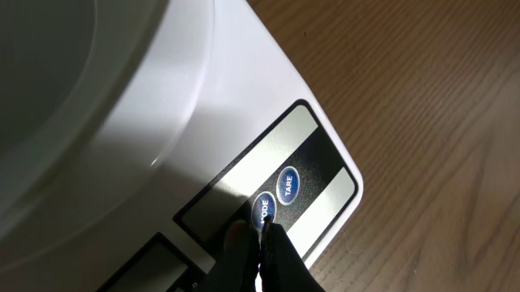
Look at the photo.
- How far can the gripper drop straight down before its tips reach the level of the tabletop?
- 0.9 inches.
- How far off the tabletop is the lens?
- 4.4 inches.
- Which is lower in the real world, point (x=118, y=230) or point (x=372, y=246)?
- Point (x=372, y=246).
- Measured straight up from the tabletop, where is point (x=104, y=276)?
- 0.8 inches.
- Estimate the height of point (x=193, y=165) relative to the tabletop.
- 0.9 inches.
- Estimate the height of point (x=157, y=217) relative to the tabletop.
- 0.9 inches.
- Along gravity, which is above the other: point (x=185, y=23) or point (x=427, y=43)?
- Point (x=185, y=23).
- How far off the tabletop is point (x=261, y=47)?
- 0.9 inches.
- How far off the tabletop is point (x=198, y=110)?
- 0.9 inches.
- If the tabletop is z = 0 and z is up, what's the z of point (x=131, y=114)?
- 1.3 inches.
